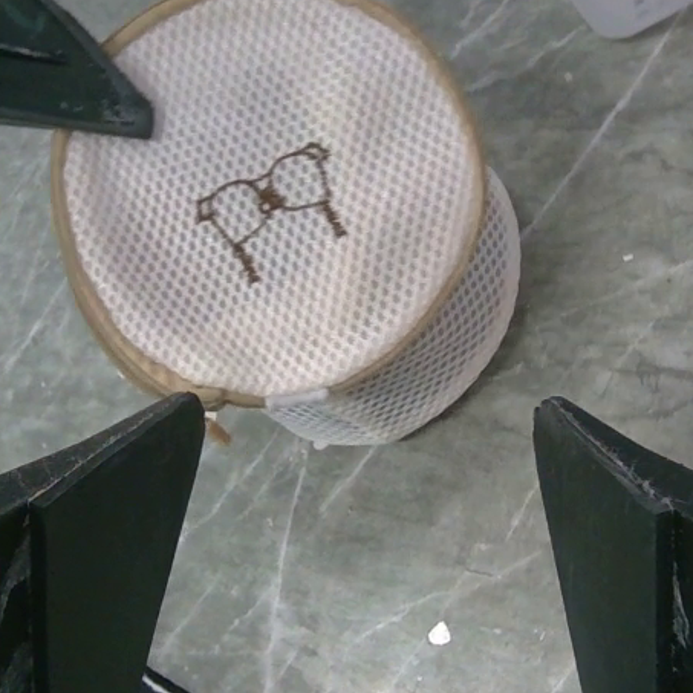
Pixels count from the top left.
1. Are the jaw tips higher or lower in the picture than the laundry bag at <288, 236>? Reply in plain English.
The jaw tips are lower in the picture.
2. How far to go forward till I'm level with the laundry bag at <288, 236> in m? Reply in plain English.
About 0.100 metres along the axis.
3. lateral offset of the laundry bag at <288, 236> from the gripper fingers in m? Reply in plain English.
About 0.033 metres to the left.
